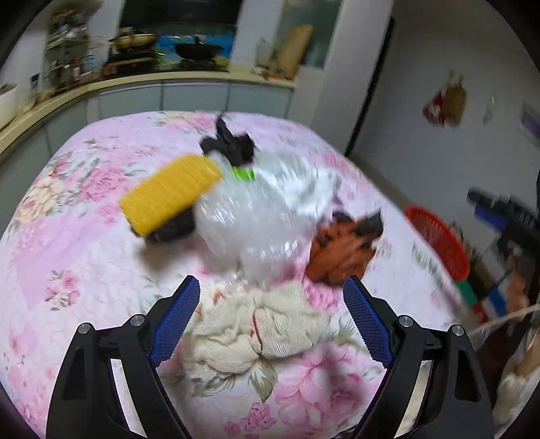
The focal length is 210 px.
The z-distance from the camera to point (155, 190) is 0.13 metres.
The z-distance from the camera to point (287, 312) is 0.12 metres.
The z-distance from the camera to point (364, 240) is 0.17 metres.
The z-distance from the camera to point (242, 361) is 0.10 metres.
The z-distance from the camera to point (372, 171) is 2.18 metres.
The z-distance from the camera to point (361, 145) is 2.26 metres.
